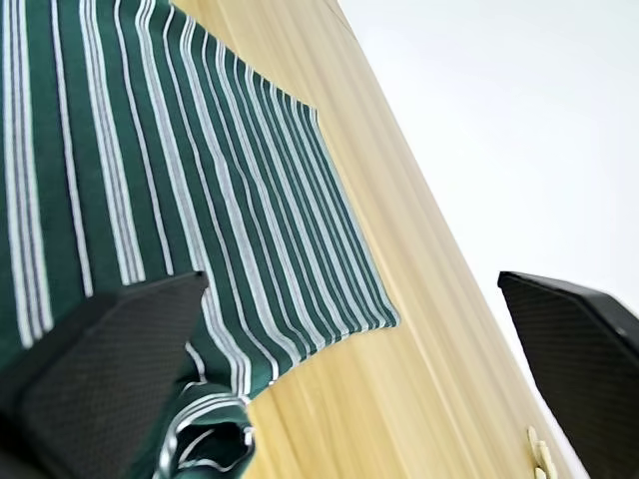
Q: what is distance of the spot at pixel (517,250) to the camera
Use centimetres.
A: 61.7 cm
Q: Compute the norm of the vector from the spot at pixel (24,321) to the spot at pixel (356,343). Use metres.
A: 0.231 m
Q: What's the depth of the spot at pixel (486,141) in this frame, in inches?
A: 25.0 in
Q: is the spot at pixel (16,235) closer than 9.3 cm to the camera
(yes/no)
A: no
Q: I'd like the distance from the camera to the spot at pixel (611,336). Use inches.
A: 2.3 in
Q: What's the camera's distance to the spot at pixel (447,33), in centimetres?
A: 65.0 cm
